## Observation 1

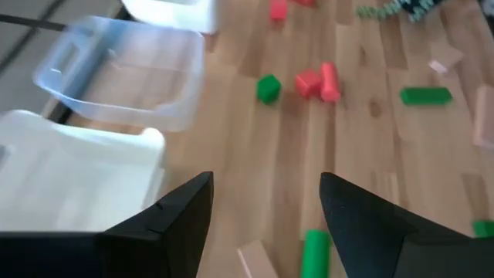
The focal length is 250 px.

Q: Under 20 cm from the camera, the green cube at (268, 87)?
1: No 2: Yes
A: 1
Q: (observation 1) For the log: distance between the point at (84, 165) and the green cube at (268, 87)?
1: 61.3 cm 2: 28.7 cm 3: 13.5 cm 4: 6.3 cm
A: 2
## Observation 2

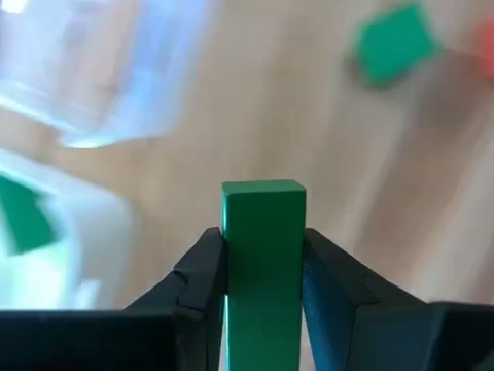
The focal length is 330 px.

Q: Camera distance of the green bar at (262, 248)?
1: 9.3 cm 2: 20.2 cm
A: 1
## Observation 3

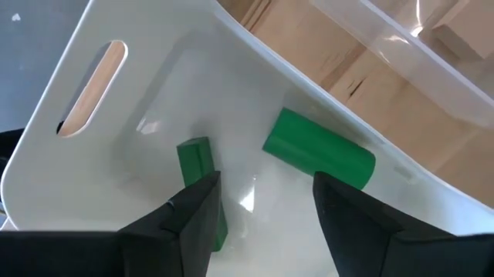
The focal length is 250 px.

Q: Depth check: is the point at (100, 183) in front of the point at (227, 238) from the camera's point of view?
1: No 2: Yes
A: 2
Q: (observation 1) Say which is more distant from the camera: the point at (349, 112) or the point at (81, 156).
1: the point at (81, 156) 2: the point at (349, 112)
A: 2
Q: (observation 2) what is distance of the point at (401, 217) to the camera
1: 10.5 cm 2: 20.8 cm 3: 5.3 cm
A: 2
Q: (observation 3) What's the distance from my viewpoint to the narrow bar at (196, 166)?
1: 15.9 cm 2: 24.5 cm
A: 1
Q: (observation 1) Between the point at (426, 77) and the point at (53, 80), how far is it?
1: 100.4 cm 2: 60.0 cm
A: 2
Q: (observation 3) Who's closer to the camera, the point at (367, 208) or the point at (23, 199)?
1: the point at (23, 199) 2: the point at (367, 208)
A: 2
